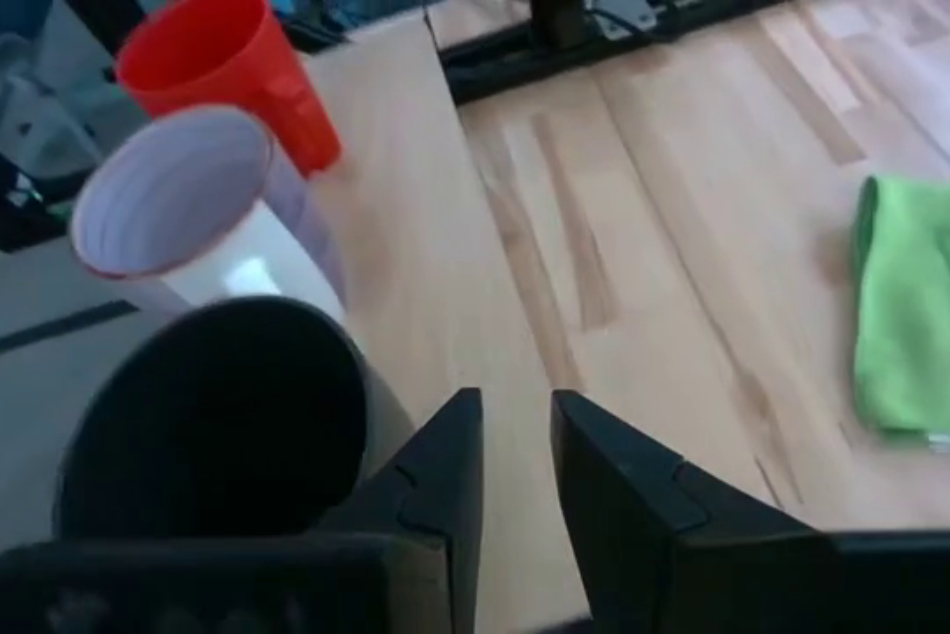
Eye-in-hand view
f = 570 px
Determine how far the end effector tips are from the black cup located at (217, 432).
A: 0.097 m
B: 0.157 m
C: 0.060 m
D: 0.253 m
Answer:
A
